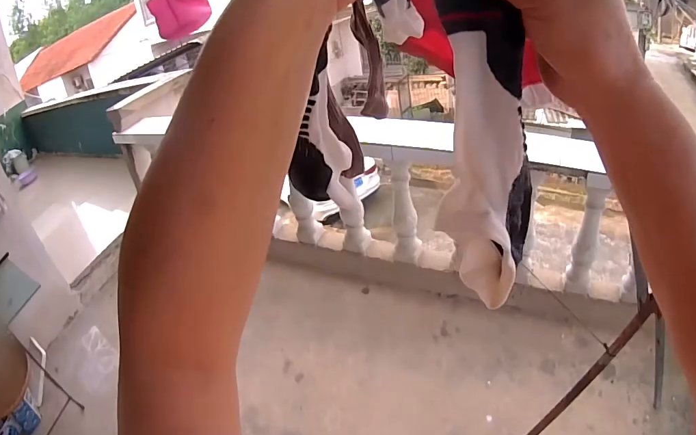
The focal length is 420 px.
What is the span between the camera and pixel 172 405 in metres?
0.192

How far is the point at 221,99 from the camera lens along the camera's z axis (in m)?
0.175

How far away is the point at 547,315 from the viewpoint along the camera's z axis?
1.637 metres

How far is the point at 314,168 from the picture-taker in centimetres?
37.7

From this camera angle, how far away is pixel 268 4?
163 millimetres

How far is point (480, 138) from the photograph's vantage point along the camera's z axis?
0.237 m
